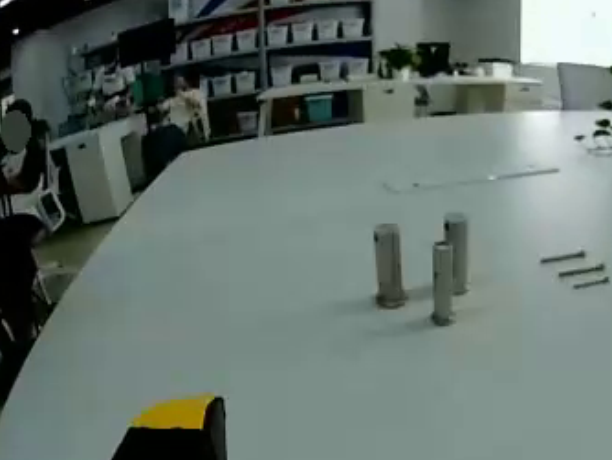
Question: Which is the more faraway one, the point at column 193, row 13 or the point at column 611, row 336? Reply in plain English.
Answer: The point at column 193, row 13 is the farther one.

Question: Check which of the point at column 339, row 277 and the point at column 105, row 165 is farther from the camera. Reply in plain English.
Answer: The point at column 105, row 165 is the farther one.

Question: The point at column 339, row 109 and the point at column 550, row 68: which of them is farther from the lens? Reply in plain English.
Answer: The point at column 339, row 109 is farther.

